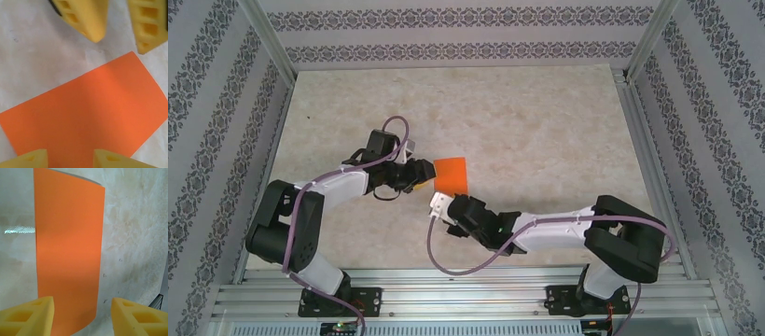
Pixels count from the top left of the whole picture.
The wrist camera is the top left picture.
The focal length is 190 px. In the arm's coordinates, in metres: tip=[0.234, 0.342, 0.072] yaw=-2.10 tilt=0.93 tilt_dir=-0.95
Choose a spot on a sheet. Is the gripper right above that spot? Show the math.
Sheet: at (89, 109)
Spot straight below the gripper: (31, 159)
Error right in the picture ≈ 0.055 m
Error up in the picture ≈ 0.047 m
Picture right, in the arm's axes = (cos(yaw), sin(yaw)) = (cos(-2.10), sin(-2.10)) = (-0.505, -0.863)
Picture up, in the arm's axes = (-sin(yaw), cos(yaw)) = (0.863, -0.505)
Move = error right · picture right + error up · picture up = 0.055 · (-0.505, -0.863) + 0.047 · (0.863, -0.505) = (0.013, -0.071) m
New position = tip + move = (0.234, 0.342) + (0.013, -0.071) = (0.247, 0.271) m
Length of the move = √(0.013² + (-0.071)²) = 0.072 m
Lined up (within 0.02 m)? 0.072 ≥ 0.02, so no
